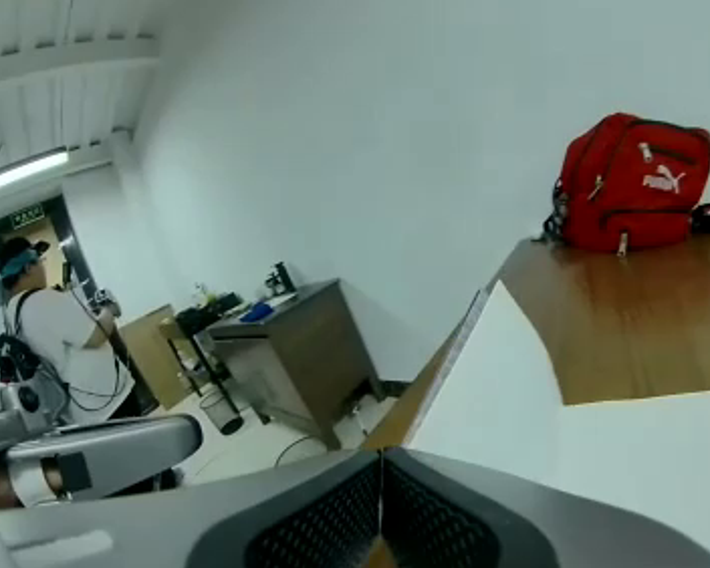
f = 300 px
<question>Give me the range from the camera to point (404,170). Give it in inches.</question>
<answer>The depth is 42.2 inches.</answer>
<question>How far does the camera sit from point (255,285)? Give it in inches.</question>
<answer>Estimated at 79.5 inches.</answer>
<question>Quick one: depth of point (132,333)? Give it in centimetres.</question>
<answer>Its depth is about 276.9 centimetres.</answer>
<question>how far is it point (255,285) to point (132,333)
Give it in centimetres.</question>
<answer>They're about 183.8 centimetres apart.</answer>
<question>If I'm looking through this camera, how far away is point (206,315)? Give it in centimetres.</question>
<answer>Roughly 218.1 centimetres from the viewpoint.</answer>
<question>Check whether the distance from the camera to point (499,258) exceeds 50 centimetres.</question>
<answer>yes</answer>
